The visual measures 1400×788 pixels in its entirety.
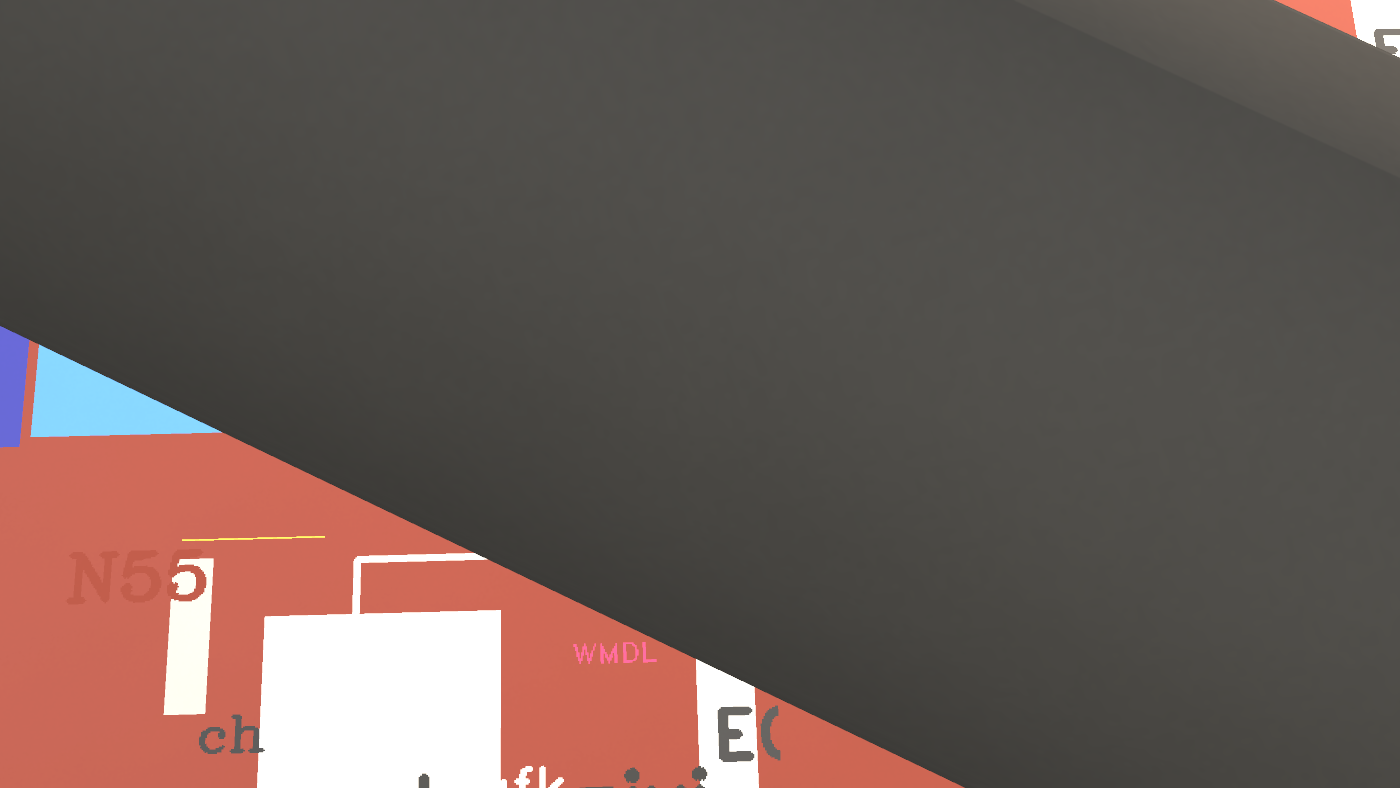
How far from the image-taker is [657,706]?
0.478 metres

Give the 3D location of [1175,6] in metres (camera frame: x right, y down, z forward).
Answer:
(0.025, -0.021, 0.124)

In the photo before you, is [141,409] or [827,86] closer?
[827,86]

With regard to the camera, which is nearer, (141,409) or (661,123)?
(661,123)

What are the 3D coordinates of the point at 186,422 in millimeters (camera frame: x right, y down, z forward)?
(-111, 6, 502)

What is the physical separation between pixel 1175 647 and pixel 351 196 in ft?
0.156

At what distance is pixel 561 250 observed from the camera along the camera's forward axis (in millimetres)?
117

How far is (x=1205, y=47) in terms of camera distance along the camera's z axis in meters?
0.122

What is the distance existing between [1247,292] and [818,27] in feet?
0.083

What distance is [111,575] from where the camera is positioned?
0.487 metres

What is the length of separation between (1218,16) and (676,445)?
37mm

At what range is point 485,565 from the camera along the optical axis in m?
0.490

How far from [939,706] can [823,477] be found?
0.052ft

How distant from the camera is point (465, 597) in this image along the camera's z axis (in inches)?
19.16

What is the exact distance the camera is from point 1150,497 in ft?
0.377

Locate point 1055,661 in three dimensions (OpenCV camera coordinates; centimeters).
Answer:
(1.8, 1.4, 11.9)

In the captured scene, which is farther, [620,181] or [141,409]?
[141,409]

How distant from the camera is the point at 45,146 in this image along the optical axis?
121 millimetres

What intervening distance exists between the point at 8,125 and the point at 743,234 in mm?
39

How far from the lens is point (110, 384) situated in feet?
1.657

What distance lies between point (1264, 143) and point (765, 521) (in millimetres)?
32
